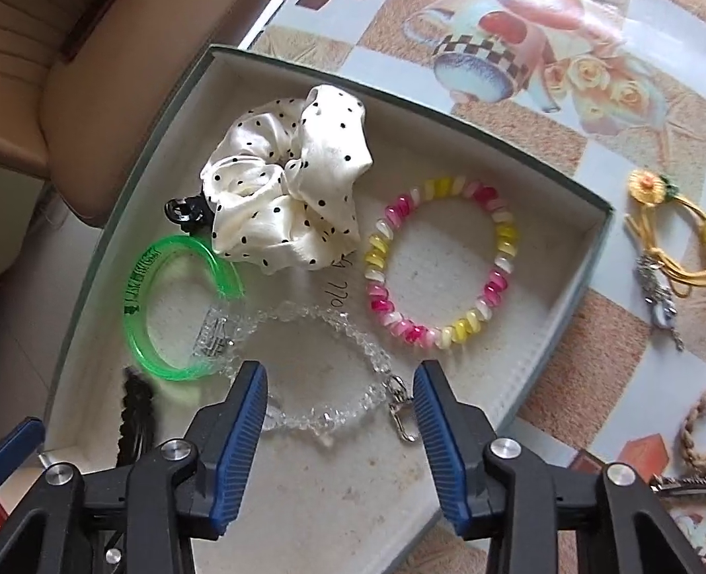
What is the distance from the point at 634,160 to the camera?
153mm

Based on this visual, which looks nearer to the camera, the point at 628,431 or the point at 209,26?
the point at 628,431

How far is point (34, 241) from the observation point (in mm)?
1129

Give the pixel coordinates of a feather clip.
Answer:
[693, 484]

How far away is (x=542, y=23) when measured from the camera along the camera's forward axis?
16.8 centimetres

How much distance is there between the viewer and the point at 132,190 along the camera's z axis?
195 millimetres

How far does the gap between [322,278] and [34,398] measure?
1503mm

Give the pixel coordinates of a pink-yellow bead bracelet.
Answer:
(442, 262)

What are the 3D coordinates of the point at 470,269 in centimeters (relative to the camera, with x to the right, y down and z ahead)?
(5.0, -0.7, 16.9)

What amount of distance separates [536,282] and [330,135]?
0.103m

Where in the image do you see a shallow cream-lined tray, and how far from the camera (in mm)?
(581, 276), 131 mm

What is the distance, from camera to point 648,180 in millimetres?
145

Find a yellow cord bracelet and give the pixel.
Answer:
(680,236)

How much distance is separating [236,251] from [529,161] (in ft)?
0.392

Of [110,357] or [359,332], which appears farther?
[110,357]

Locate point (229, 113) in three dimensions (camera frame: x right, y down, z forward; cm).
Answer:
(-7.1, -10.0, 21.1)

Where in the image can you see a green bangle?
[164, 309]

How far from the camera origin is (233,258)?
162mm

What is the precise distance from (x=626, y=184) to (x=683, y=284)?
5.5cm

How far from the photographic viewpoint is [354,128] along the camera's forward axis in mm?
148

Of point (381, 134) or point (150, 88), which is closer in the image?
point (381, 134)

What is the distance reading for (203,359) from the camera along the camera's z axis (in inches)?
7.61

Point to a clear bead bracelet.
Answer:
[323, 355]
